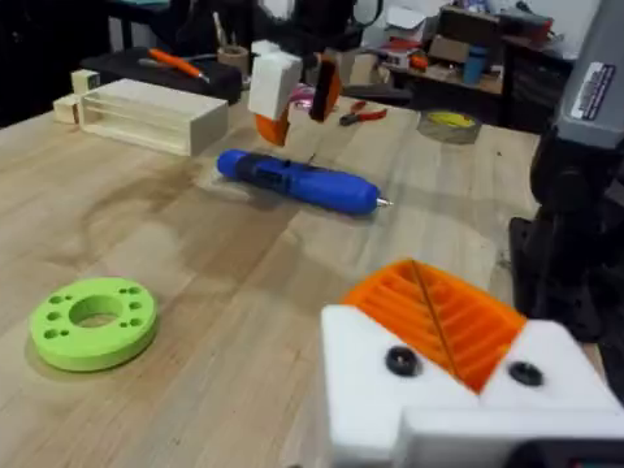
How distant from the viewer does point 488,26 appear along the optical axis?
70.67 inches

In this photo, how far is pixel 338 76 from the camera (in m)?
0.550

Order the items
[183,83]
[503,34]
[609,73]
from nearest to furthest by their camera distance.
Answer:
[609,73]
[183,83]
[503,34]

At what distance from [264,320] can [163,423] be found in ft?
0.393

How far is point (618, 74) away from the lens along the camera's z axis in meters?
0.386

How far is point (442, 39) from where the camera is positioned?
1.883m

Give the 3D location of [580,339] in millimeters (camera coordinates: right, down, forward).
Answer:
(241, 95, 431)

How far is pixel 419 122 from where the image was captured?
2.806ft

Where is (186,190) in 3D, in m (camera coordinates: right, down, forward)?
(-0.153, -0.053, 0.573)

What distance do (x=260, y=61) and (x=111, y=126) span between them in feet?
1.112

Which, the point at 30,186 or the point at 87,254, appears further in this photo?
the point at 30,186

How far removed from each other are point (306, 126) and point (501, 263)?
0.418 m

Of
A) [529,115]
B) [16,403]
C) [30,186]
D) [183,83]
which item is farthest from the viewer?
[529,115]

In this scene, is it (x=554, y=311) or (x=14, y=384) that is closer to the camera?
(x=14, y=384)

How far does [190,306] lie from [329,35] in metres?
0.287

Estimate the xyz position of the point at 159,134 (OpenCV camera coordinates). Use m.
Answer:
(-0.216, -0.140, 0.665)

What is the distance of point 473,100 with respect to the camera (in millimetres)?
1931

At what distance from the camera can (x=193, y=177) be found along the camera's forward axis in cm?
60.5

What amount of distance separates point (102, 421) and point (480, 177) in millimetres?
594

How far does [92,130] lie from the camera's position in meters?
0.689

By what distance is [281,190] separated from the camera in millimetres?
574

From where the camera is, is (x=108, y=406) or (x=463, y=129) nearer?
(x=108, y=406)

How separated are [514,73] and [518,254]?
1.162 metres
